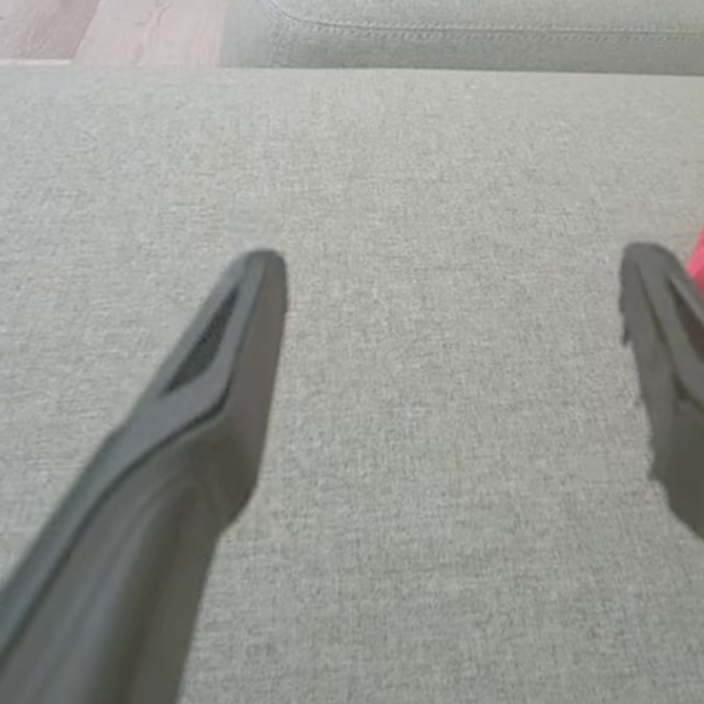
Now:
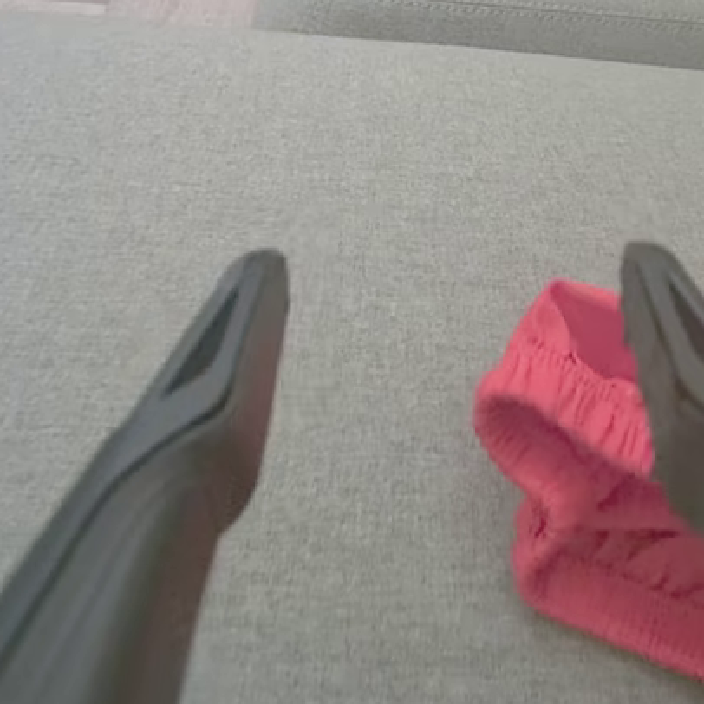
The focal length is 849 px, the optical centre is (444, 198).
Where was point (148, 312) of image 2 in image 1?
[161, 313]
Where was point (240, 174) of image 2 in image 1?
[229, 192]
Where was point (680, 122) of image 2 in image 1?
[619, 119]
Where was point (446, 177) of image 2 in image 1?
[413, 181]
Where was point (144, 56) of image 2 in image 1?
[130, 97]
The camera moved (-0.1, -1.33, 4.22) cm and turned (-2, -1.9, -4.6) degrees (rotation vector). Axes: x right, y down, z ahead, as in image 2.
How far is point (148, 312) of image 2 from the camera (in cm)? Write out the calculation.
In image 1: (161, 313)
Lens distortion: small
Without the rotation = (161, 313) rotated by (2, 1.9, 4.6) degrees = (186, 260)
Disparity in y = 260 - 312 = -52 px
Pixels from centre = 260 - 198 = 62 px
Depth = (focal length * move down - pixels from centre * move ahead) / disparity = (849 * (-1.33) - 62 * 4.22) / (-52) = (-1129.17 - 261.64) / (-52) = -1390.81 / (-52) = 26.7 cm
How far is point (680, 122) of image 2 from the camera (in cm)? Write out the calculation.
In image 1: (619, 119)
Lens distortion: small
Without the rotation = (619, 119) rotated by (2, 1.9, 4.6) degrees = (656, 104)
Disparity in x = 656 - 680 = -24 px
Pixels from centre = 656 - 444 = 212 px
Depth = (focal length * move right - pixels from centre * move ahead) / disparity = (849 * (-0.1) - 212 * 4.22) / (-24) = (-84.9 - 894.64) / (-24) = -979.54 / (-24) = 40.8 cm
